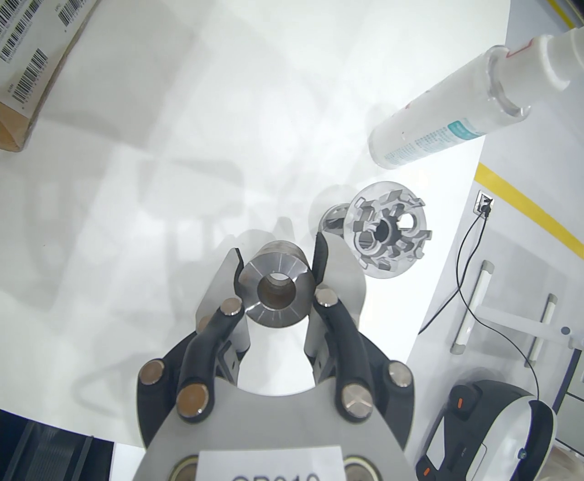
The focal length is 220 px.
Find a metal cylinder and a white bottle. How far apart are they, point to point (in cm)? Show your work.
Metal cylinder: at (277, 297), depth: about 10.4 cm
White bottle: at (429, 133), depth: about 12.6 cm
Gap across the image: about 13.1 cm
Depth gap = 12.6 - 10.4 = 2.2 cm
Straight-line distance = sqrt(gap across the image^2 + depth gap^2) = sqrt(13.1^2 + 2.2^2) = 13.3 cm
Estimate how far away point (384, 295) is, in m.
0.195
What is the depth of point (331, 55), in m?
0.165
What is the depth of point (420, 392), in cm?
97.2
